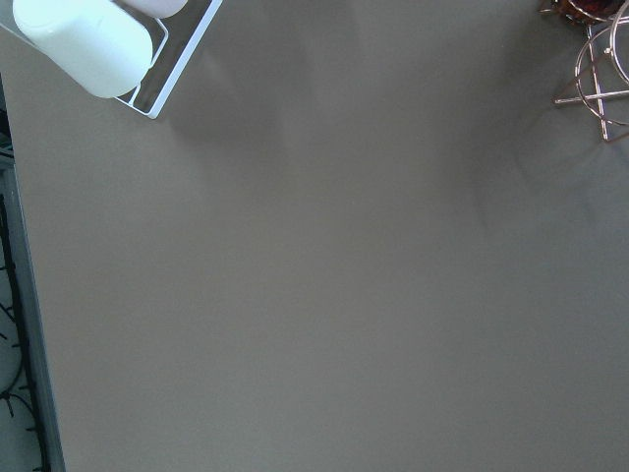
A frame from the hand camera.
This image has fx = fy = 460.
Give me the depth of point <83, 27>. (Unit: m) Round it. Close to 0.33 m.
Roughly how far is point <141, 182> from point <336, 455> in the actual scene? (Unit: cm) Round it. My estimate is 34 cm.
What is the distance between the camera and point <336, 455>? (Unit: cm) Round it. Close to 44 cm.
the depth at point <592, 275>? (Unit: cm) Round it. Depth: 41 cm.
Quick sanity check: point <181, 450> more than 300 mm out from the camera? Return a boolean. true
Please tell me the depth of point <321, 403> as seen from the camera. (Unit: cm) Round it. About 45 cm.
